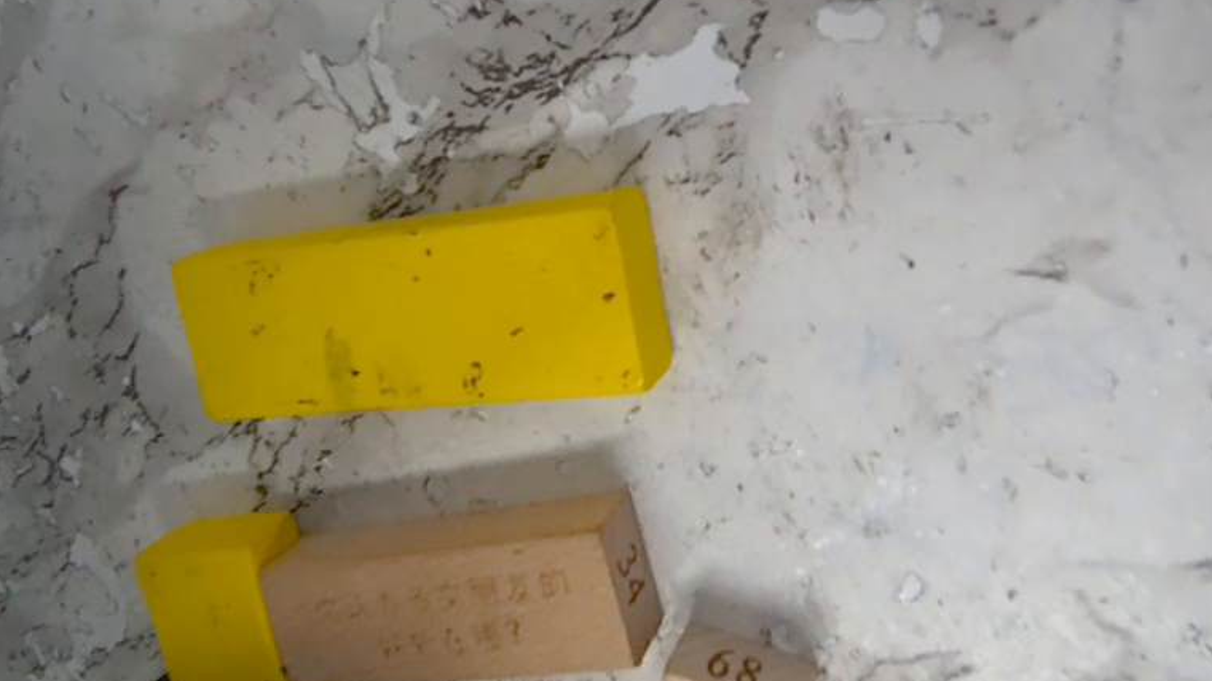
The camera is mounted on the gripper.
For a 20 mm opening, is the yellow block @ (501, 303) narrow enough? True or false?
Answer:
false
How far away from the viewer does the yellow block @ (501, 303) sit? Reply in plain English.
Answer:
The picture puts the yellow block @ (501, 303) at a depth of 178 mm.
